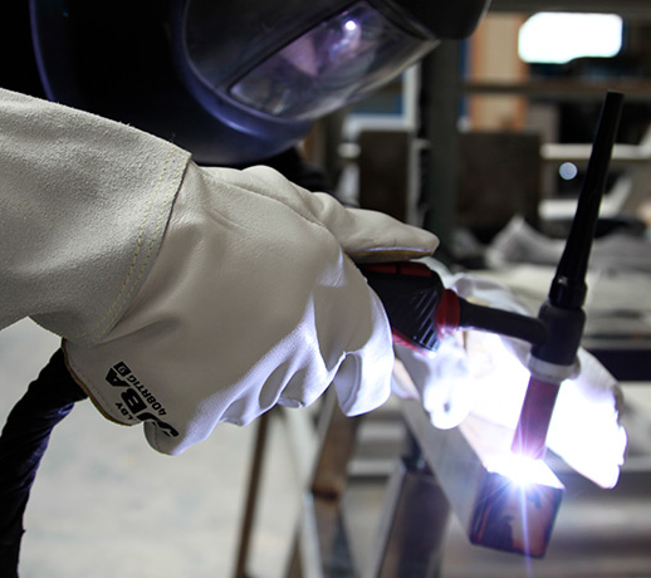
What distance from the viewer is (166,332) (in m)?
0.39

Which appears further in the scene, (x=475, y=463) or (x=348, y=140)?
(x=348, y=140)

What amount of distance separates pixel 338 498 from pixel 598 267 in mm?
812

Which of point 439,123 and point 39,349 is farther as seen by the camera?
point 39,349

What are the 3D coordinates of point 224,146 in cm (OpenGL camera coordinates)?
(-11, 16, -75)

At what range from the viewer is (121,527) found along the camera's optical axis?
6.06 ft

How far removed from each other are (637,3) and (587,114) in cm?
447

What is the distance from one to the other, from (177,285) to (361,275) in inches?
5.2

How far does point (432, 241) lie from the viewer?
1.67 feet

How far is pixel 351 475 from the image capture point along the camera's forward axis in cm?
207

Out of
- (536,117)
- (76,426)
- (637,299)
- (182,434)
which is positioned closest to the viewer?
(182,434)

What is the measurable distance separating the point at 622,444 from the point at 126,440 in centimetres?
205

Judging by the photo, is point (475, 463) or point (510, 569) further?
point (510, 569)

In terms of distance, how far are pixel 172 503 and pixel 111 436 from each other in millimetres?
447

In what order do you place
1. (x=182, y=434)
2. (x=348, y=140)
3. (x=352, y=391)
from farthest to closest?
(x=348, y=140), (x=352, y=391), (x=182, y=434)

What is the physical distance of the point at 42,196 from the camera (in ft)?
1.15

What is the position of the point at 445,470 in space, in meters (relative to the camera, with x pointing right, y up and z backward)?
(0.10, -0.15, -0.62)

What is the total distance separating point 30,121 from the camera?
360 mm

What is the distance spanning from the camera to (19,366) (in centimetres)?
286

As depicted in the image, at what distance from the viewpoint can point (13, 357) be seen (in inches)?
119

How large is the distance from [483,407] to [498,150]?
5.36 feet

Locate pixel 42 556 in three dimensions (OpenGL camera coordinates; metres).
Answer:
(-0.68, -0.64, -1.71)

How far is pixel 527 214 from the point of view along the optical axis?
2091 millimetres
